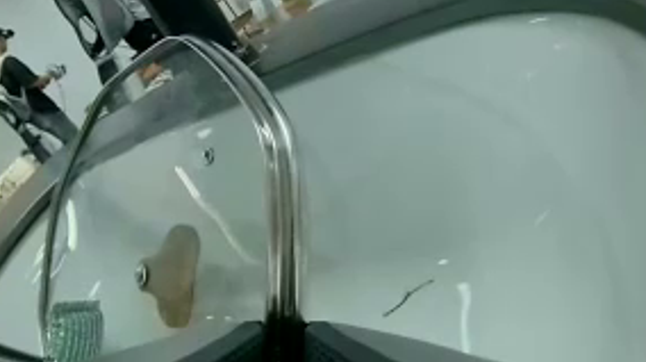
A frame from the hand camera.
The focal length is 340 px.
Query: What distance separates the cloth from the camera? In cm, please. Just the number.
Result: 18.8
Query: Tell me the width of the knob in the real world. In cm, please. Just the number.
Result: 3.9
